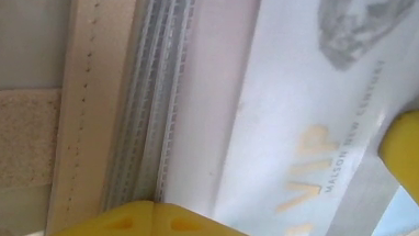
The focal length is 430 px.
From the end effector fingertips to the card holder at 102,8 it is 2.0 inches.
